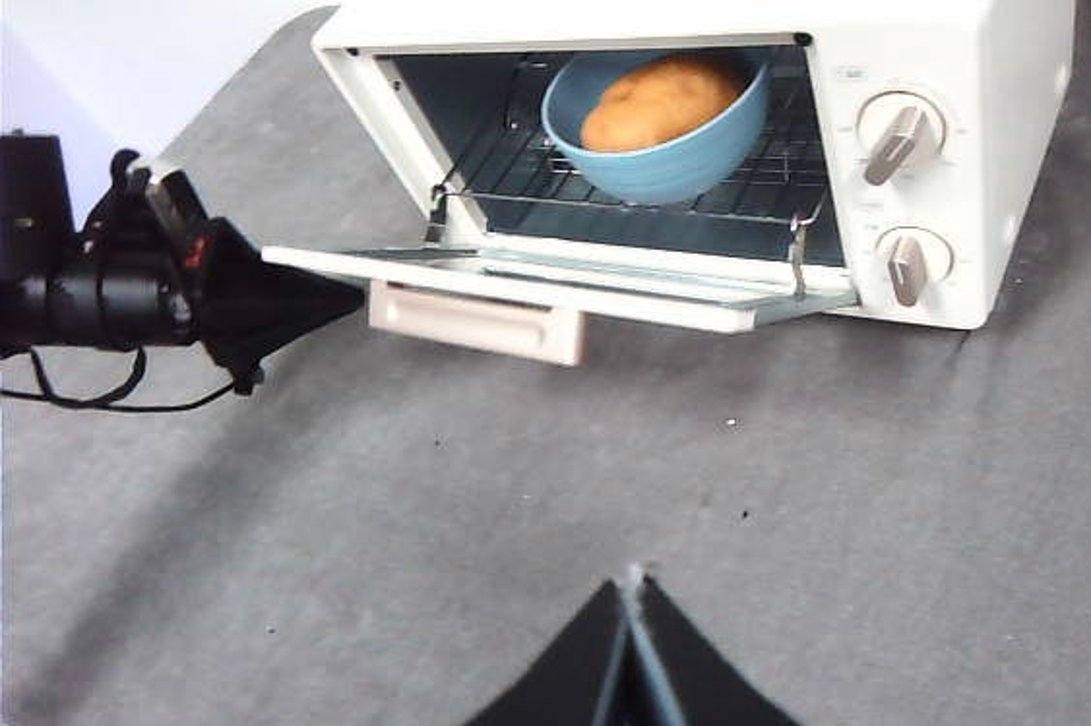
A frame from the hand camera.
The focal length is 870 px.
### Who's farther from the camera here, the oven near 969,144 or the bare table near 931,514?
The bare table is further away.

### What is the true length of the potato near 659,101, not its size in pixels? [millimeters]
I'd guess 86 mm.

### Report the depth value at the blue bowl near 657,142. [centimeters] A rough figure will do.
Depth: 43 cm.

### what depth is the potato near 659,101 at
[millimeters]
It's about 433 mm away.

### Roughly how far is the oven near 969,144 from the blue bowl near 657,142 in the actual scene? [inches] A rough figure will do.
Around 6 in, point to point.

